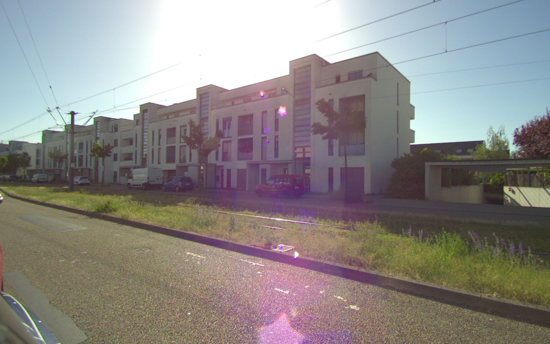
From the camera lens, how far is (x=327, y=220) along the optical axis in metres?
10.6

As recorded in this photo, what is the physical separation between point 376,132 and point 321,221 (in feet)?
61.2

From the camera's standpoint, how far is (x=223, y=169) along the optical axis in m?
39.2

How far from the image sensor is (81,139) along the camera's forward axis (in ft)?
214

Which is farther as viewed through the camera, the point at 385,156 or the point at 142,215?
the point at 385,156

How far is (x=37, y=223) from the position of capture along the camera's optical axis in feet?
29.3

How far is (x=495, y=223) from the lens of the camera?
1027 centimetres

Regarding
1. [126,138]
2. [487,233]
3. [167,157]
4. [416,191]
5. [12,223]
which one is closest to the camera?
[487,233]

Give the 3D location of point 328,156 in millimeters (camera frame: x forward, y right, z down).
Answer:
(28045, 5012, -1353)

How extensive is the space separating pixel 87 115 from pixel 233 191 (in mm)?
15834

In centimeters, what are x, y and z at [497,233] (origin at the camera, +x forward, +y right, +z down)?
(808, 586, 156)

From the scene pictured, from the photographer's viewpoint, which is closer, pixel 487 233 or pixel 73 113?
pixel 487 233

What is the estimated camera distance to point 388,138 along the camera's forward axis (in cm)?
2900

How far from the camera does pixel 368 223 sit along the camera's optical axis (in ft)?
30.7

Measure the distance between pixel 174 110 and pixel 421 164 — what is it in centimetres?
3680

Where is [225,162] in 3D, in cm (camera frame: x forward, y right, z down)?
(3696, -611, -108)

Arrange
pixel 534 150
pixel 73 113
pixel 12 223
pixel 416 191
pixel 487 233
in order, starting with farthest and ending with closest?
pixel 73 113 → pixel 534 150 → pixel 416 191 → pixel 12 223 → pixel 487 233

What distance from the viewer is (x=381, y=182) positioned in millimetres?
27496

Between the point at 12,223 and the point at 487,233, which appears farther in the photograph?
the point at 12,223

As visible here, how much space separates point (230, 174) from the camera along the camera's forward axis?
119 feet

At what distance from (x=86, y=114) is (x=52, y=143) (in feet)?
203

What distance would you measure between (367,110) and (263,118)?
12.0 meters

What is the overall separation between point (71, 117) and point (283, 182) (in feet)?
68.2
